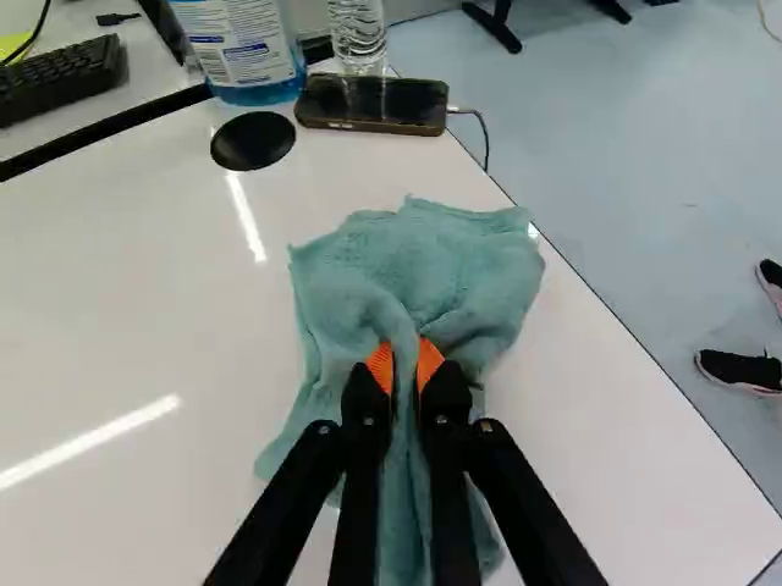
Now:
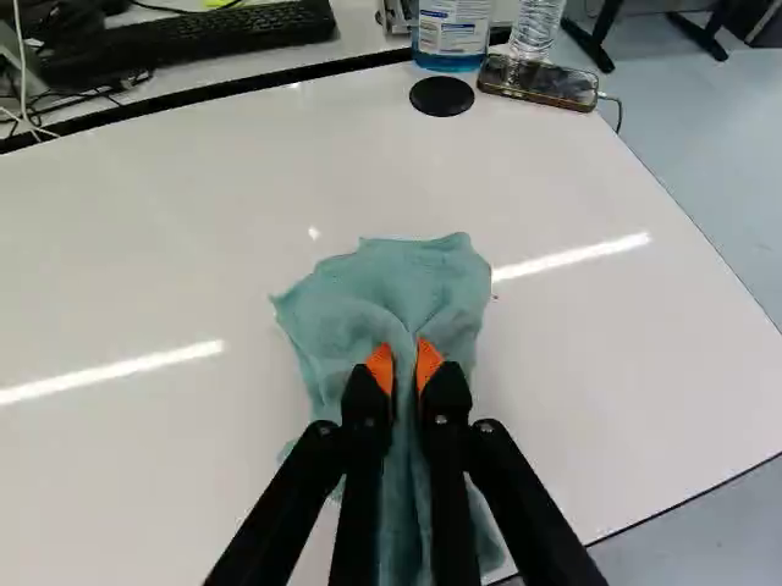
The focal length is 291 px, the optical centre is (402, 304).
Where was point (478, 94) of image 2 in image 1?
[299, 130]
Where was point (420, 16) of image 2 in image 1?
[193, 44]
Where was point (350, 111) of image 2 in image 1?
[130, 182]
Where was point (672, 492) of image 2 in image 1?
out of view
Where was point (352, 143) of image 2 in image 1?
[127, 230]
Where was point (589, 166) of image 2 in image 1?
hidden
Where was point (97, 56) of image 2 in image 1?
out of view
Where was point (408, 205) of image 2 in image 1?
[194, 316]
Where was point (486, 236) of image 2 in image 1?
[301, 345]
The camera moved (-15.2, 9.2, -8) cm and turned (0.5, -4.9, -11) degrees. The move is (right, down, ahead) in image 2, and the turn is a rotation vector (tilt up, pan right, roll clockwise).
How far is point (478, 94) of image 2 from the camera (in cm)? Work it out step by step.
Match in image 1: (299, 130)
Lens distortion: small
Corrected for the turn = (299, 130) rotated by (-0.5, 4.9, 11) degrees = (360, 123)
Disparity in x = 360 - 478 = -118 px
Pixels from centre = 360 - 402 = -42 px
Depth = (focal length * move right - pixels from centre * move ahead) / disparity = (291 * (-15.2) - (-42) * (-8)) / (-118) = (-4423.2 - 336) / (-118) = -4759.2 / (-118) = 40.3 cm
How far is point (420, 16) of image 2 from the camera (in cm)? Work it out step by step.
Match in image 1: (193, 44)
Lens distortion: too large to triangulate
Depth ~ 37.5 cm
